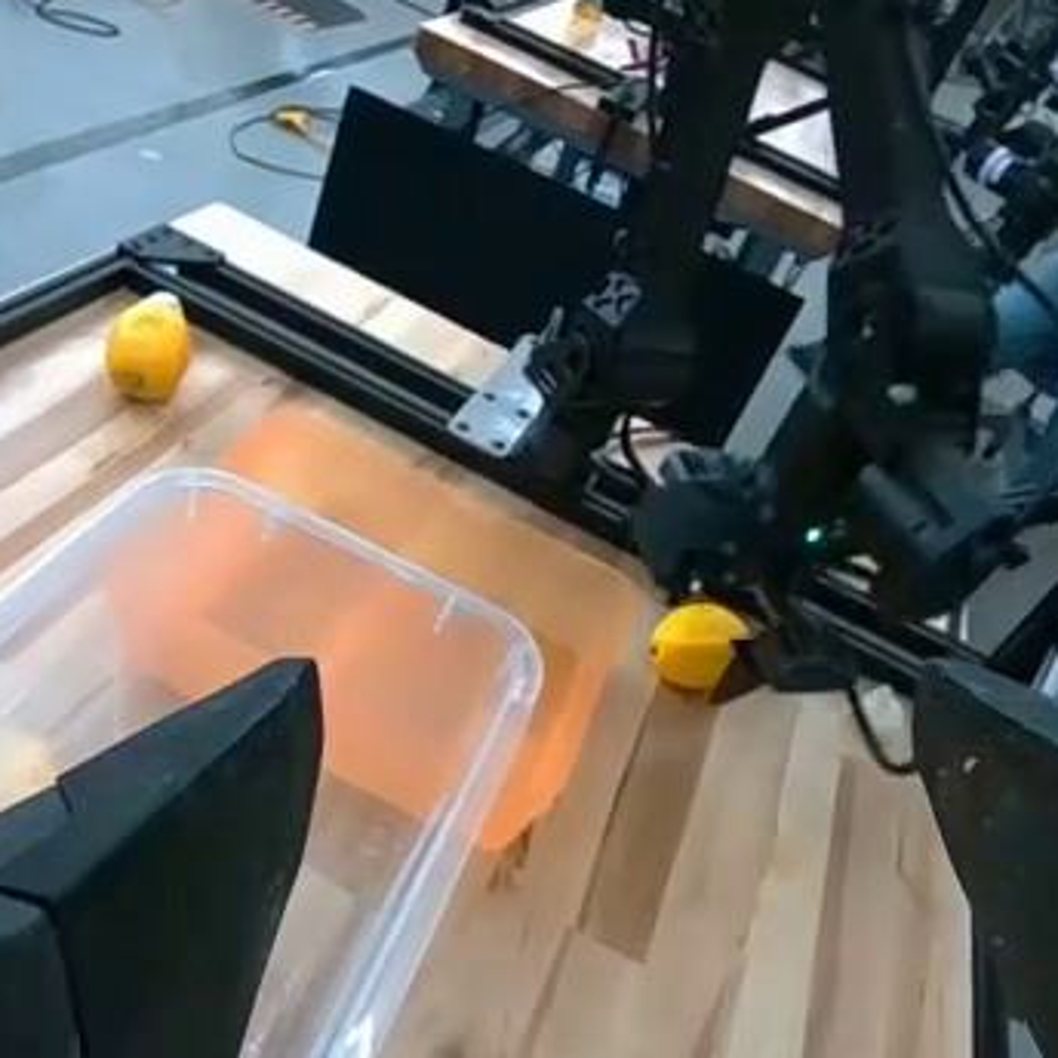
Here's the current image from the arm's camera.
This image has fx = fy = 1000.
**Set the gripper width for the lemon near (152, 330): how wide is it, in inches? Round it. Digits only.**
2

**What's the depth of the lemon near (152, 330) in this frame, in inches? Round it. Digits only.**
26

